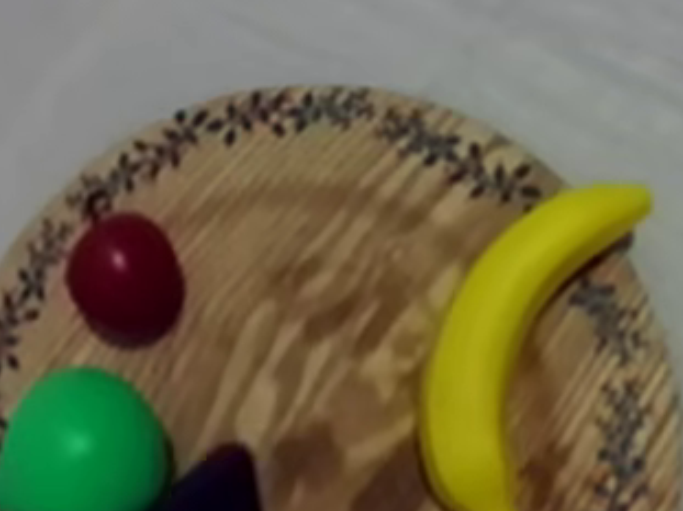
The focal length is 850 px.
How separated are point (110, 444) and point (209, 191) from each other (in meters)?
0.14

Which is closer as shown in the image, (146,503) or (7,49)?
(146,503)

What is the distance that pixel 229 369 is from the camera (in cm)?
37.3

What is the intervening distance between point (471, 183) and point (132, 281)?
157 millimetres

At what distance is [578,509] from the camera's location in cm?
31.5

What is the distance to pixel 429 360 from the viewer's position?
1.093 ft

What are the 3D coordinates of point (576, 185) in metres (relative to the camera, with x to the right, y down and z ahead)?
(0.107, -0.033, 0.381)

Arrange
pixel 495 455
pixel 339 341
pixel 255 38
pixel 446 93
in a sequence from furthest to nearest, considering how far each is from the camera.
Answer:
pixel 255 38 → pixel 446 93 → pixel 339 341 → pixel 495 455

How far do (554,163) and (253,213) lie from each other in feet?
0.47

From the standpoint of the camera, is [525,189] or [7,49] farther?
[7,49]

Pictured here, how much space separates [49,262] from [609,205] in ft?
0.87

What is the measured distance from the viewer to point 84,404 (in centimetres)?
31.8

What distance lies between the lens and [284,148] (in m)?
0.41

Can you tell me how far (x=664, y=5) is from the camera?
42.1cm

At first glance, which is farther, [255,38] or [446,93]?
[255,38]

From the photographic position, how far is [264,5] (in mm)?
471

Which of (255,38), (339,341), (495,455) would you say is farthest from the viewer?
(255,38)

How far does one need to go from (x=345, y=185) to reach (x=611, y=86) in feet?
0.46

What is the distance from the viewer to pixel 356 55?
442 millimetres

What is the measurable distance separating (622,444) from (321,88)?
0.23m

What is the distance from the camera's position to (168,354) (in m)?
0.38

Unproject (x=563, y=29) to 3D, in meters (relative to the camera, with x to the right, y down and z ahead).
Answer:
(0.113, -0.120, 0.424)

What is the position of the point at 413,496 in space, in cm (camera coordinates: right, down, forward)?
(2.8, 9.8, 33.6)
